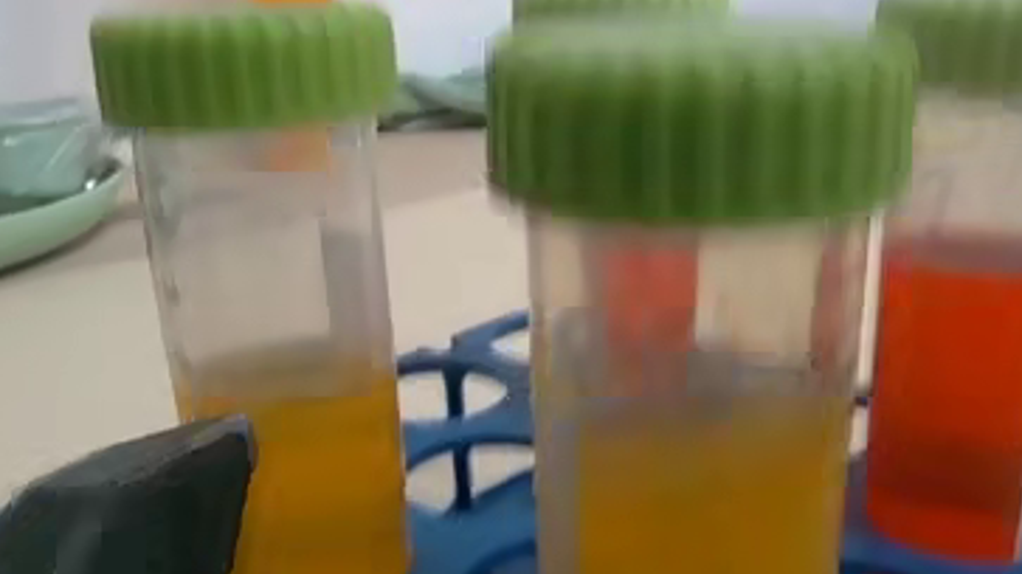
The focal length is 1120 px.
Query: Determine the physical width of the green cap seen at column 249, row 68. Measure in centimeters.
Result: 1.3 cm
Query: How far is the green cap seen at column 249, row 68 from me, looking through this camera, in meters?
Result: 0.117 m
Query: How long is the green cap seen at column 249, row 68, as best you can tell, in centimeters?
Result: 3.3 cm
